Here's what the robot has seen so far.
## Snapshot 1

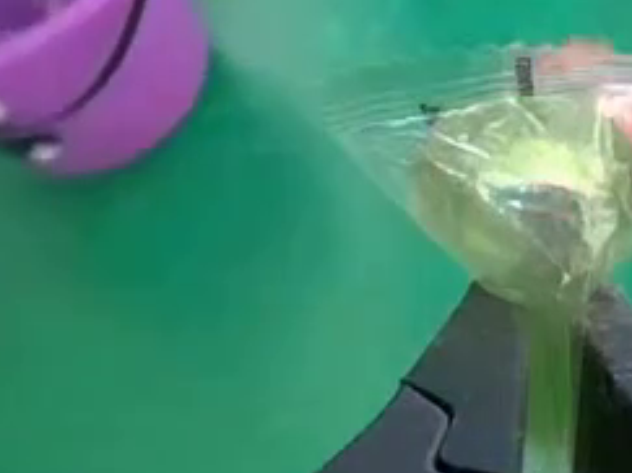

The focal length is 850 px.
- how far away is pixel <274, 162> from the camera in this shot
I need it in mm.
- ~430 mm
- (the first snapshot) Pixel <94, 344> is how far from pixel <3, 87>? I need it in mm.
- ~133 mm
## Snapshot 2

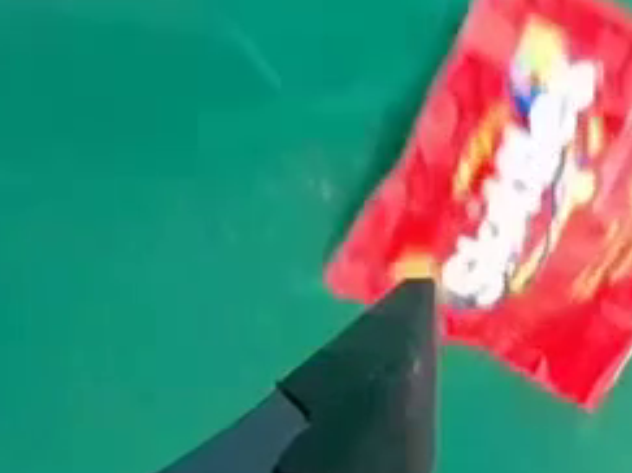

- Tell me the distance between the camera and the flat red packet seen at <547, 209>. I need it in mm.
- ~185 mm
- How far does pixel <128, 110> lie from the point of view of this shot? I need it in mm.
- ~180 mm
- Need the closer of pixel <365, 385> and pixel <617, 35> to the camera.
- Pixel <365, 385>
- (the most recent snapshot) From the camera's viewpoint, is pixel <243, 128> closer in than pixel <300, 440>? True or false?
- False
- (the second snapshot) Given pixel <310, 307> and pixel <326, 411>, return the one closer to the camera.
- Pixel <326, 411>
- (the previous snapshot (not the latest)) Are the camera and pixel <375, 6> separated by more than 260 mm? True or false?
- True
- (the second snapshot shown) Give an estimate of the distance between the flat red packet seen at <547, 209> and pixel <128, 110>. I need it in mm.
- ~91 mm
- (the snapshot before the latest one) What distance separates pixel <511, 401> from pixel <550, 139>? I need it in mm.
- ~38 mm
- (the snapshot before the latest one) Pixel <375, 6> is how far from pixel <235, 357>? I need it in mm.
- ~199 mm
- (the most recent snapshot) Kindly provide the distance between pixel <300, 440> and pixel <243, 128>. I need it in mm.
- ~121 mm
